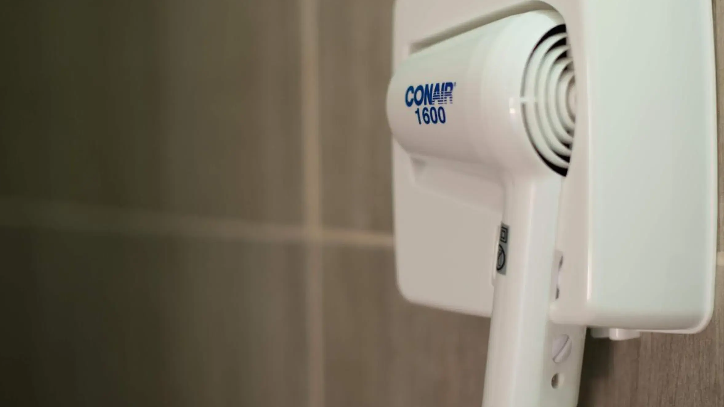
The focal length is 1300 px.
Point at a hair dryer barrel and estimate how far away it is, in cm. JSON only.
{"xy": [466, 92], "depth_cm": 67.8}
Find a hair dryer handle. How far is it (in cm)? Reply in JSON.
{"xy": [529, 311], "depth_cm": 66.0}
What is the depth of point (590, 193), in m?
0.646
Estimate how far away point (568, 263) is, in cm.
65.3
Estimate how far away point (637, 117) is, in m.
0.655
